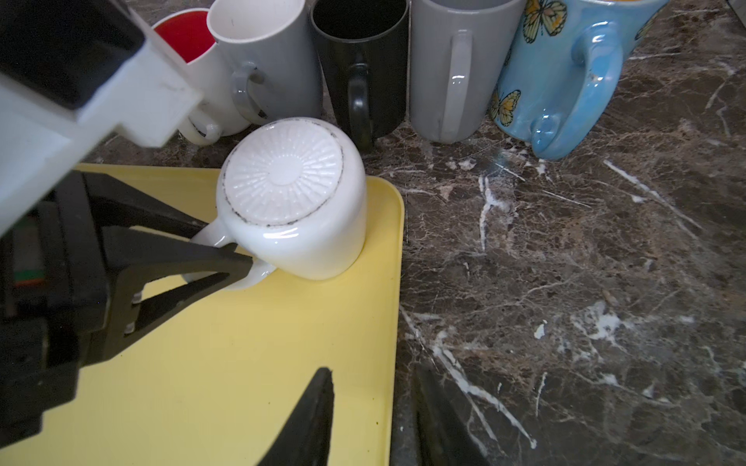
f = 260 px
Question: If pixel rows were numbered from the bottom of the photo upward, which of the white mug at 291,199 or the blue mug at 576,39 would sit on a lower-numbered row?
Answer: the white mug

Question: Which way should the wrist shift in the image, left or right, to go from hovering above the blue mug at 576,39 to hovering above the black mug at 369,41?
Answer: left

Question: If the big grey mug at 462,31 stays put and the blue mug at 576,39 is nudged sideways toward it, is the blue mug at 576,39 nudged right or left?
Answer: left

Question: If this image is rotated 90 degrees counterclockwise, would the big grey mug at 462,31 end up above or below the gripper?
Answer: above

